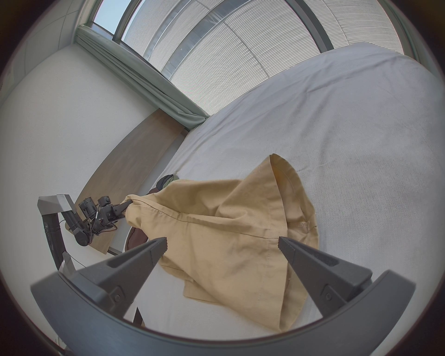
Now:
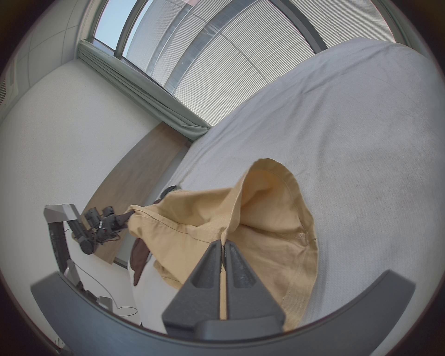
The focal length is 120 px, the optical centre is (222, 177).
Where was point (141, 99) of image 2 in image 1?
[137, 84]
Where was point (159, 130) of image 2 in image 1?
[155, 117]
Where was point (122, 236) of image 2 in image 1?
[118, 226]
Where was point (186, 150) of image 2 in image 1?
[182, 138]
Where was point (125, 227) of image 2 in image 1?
[122, 217]
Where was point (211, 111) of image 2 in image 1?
[209, 100]
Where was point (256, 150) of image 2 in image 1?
[258, 143]
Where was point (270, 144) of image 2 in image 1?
[273, 139]
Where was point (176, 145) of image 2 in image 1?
[172, 133]
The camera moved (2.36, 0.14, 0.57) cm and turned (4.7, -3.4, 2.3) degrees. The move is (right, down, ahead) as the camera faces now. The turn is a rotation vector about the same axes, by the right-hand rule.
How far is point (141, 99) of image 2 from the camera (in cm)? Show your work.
Same point in image 1: (137, 84)
Lens distortion: too large to triangulate
Depth ≈ 103.3 cm
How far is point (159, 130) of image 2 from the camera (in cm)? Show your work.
Same point in image 1: (155, 117)
Lens distortion: too large to triangulate
Depth ≈ 121.3 cm
